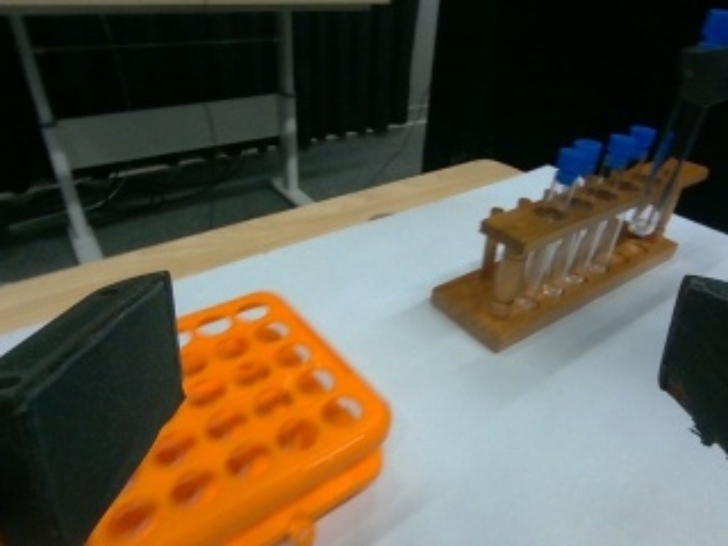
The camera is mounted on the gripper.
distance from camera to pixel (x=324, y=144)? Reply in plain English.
In this image, the depth of pixel (x=324, y=144) is roughly 2.53 metres.

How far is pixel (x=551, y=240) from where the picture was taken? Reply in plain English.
The depth of pixel (x=551, y=240) is 0.30 metres.

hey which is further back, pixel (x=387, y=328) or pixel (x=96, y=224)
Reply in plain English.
Between pixel (x=387, y=328) and pixel (x=96, y=224), the greater distance from the camera belongs to pixel (x=96, y=224).

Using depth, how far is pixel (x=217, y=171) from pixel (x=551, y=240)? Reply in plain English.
A straight line from pixel (x=217, y=171) to pixel (x=551, y=240) would be 2.05 metres long.

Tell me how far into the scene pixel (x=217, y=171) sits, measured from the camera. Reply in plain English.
Pixel (x=217, y=171) sits 2.16 metres from the camera.

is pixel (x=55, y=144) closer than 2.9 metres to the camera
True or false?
True

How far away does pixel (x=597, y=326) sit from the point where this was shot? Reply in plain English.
From where the picture was taken, pixel (x=597, y=326) is about 0.36 metres away.

